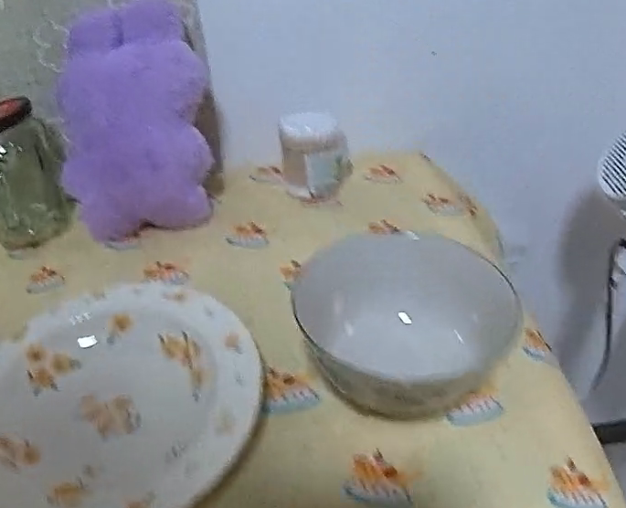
Prompt: Depth comparison between the surface at 404,97 and the surface at 176,50: which is farther?
Response: The surface at 404,97.

Prompt: How far from the surface at 176,50 is the surface at 487,470? (in m)
Response: Approx. 0.42 metres.

Prompt: Quick one: depth of the surface at 570,406? (in m)
Response: Approx. 0.33 metres.

Prompt: What's the range from the camera to the surface at 541,69? (in m)
Response: Approx. 0.59 metres.

Prompt: How much distance separates the camera from the surface at 550,59? (in m)
Response: Approx. 0.58 metres.

Prompt: How far away from the viewer does the surface at 90,288 sit? (in m)
Response: Approx. 0.45 metres.

